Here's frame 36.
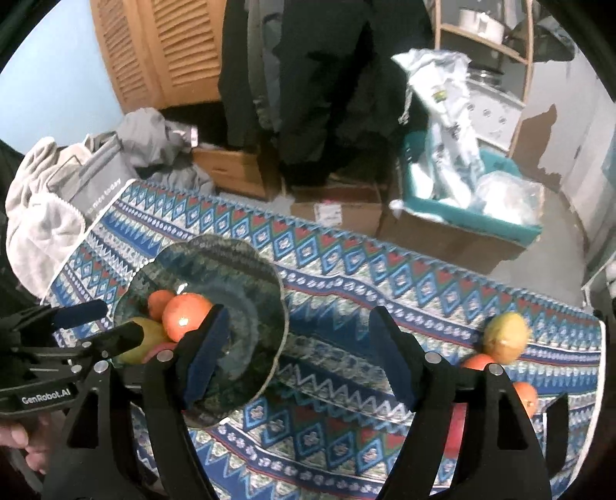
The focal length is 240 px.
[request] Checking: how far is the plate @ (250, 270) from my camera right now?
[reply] 0.293 m
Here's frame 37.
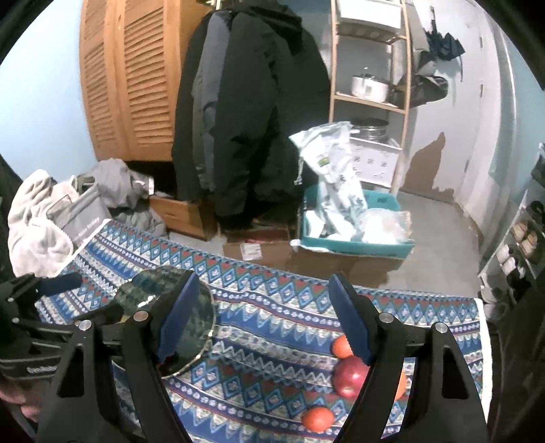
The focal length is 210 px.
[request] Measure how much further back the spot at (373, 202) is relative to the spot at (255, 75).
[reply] 0.228 m
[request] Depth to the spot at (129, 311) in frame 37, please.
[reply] 0.360 m
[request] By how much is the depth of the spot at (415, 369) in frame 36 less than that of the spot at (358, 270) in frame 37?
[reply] 0.529 m
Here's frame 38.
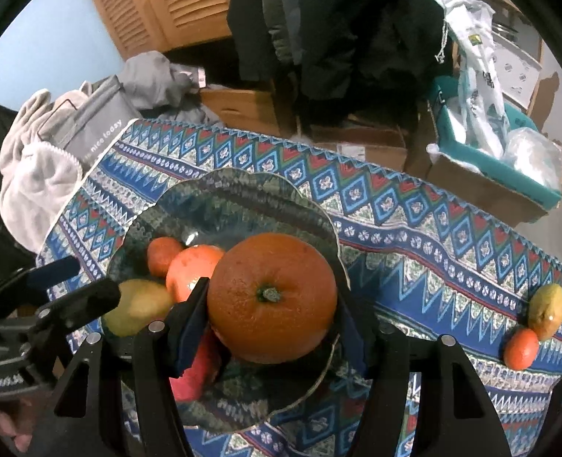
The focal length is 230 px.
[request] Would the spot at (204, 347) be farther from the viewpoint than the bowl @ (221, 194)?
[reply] No
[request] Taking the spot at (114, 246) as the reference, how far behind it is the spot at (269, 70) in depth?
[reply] 0.172 m
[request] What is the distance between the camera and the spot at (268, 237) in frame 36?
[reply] 0.337 m
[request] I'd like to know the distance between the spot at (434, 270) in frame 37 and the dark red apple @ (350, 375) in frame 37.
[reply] 1.017 m
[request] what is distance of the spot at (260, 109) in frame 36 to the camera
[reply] 0.503 m
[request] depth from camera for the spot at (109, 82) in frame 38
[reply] 0.316 m
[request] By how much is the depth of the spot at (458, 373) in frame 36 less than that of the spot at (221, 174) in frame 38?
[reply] 0.176 m
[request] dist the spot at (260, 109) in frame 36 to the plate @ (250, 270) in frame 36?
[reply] 0.423 m
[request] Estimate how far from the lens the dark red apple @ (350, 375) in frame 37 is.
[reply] 0.223 m
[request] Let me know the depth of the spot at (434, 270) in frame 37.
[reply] 0.841 m
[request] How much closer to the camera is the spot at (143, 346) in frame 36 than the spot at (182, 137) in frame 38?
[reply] 0.114 m
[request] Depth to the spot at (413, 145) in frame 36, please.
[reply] 0.488 m
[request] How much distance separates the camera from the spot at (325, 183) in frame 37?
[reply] 0.569 m
